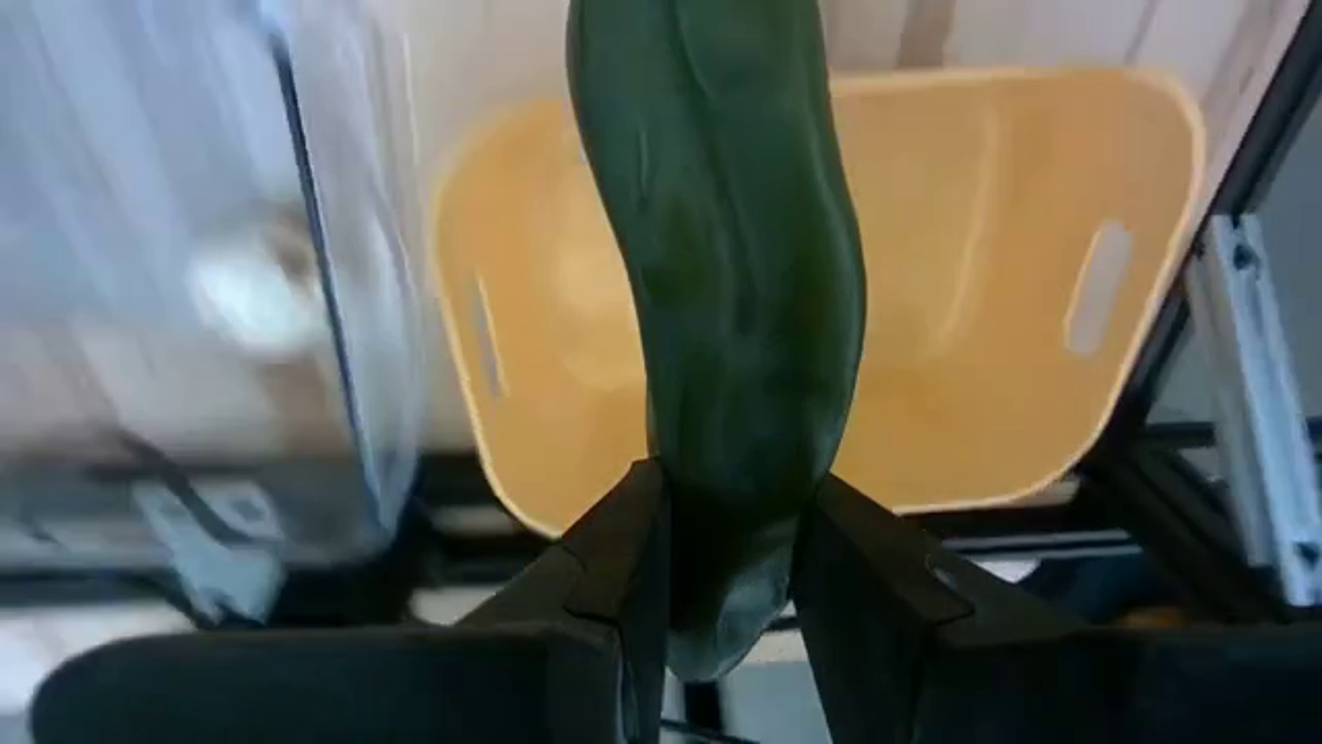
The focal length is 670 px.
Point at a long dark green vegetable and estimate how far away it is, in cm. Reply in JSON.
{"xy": [721, 269], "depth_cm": 8.4}
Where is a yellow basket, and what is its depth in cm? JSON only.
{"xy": [971, 311], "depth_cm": 27.4}
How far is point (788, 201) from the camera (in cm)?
8.0
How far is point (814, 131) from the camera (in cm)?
7.8
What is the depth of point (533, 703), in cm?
3.7
